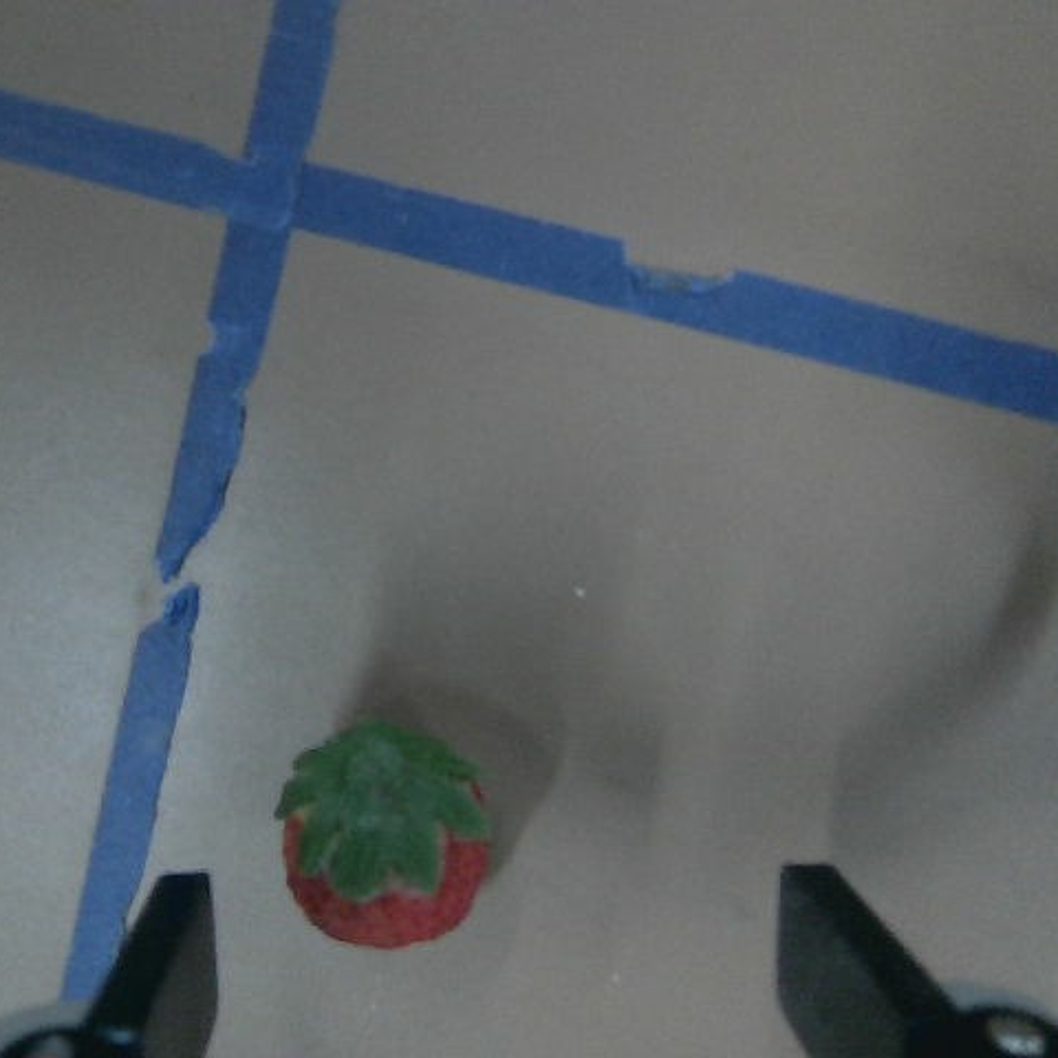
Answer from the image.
1. How wide is the strawberry from the gripper's point of view?
roughly 3.0cm
2. Could you estimate how far the strawberry is from the camera?
roughly 14.4cm
